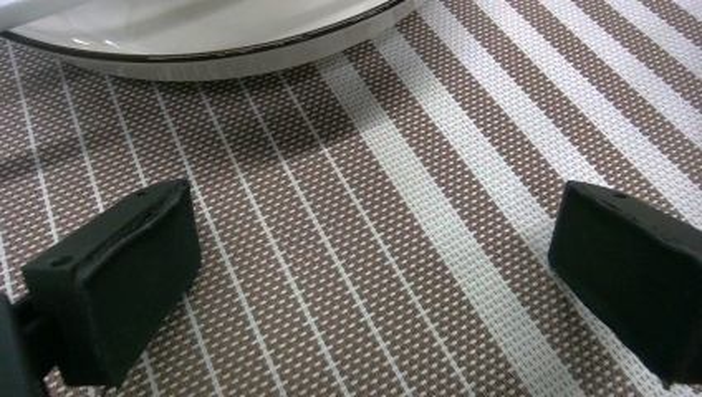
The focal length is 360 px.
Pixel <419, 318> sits 3.5 inches from the camera.
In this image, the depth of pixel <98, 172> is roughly 4.1 inches.
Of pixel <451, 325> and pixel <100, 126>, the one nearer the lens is pixel <451, 325>.
